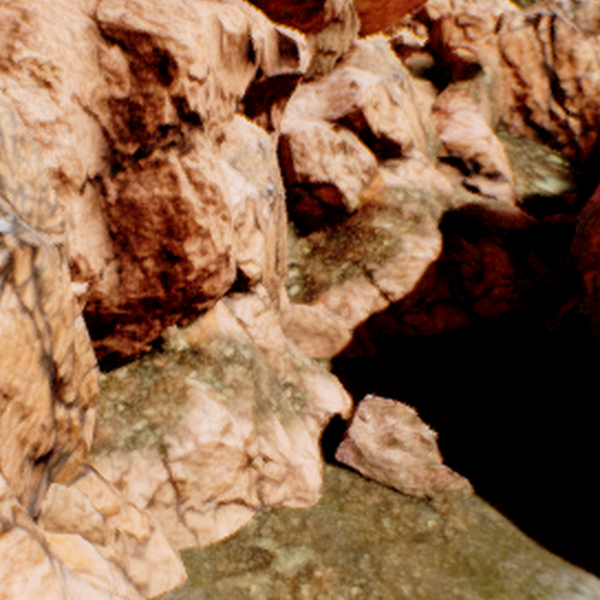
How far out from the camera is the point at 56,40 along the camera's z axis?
12.7 metres

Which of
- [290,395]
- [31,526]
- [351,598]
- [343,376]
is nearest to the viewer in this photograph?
[31,526]

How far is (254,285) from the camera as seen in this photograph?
19.8 meters

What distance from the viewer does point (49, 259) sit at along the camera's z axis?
10.5 m

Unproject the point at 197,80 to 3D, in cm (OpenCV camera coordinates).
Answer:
(-228, -462, 1544)

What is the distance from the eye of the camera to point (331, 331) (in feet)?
78.9

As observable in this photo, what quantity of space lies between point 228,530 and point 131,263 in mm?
6494

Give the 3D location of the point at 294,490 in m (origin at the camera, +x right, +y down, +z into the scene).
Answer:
(-0.20, 4.75, 17.20)

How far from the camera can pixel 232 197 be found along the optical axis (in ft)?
59.4

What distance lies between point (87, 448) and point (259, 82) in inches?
510

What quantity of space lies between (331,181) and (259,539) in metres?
16.4

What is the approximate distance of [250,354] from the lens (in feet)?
59.2

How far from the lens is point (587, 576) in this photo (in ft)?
51.8

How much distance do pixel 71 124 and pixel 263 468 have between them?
29.7ft

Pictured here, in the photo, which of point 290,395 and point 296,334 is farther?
point 296,334

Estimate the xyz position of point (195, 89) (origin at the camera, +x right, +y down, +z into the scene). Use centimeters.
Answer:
(-234, -445, 1545)

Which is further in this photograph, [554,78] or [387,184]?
[554,78]

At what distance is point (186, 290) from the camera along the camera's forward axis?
630 inches

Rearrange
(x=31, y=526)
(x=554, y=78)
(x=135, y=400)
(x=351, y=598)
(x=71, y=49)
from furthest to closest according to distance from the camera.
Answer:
(x=554, y=78), (x=135, y=400), (x=351, y=598), (x=71, y=49), (x=31, y=526)

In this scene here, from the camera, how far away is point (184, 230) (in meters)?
15.2

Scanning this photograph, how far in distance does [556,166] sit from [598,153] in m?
2.76

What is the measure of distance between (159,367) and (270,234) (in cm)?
537

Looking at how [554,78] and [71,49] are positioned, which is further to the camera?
[554,78]
